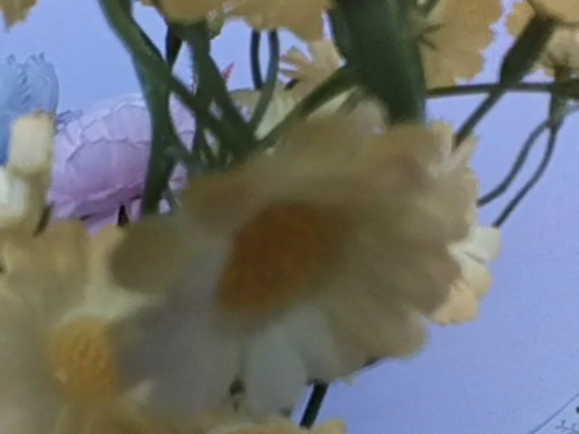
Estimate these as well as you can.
Operator: Which has the lower depth value, the surface at 215,367 or the surface at 426,411?
Robot: The surface at 215,367
Operator: When you look at this photo, can you tell me which of the two, the surface at 327,302 or the surface at 527,137, is positioned farther away from the camera that took it?
Robot: The surface at 527,137
Operator: what is distance of the surface at 280,204 to the camera
Robot: 2.3 in
Operator: Depth of the surface at 286,361 from the viewer?
Robot: 2.4 in
Operator: distance camera the surface at 318,301
Robot: 2.4 in
Operator: how far is the surface at 286,361 from the surface at 327,302 in real life
Robot: 0.3 in
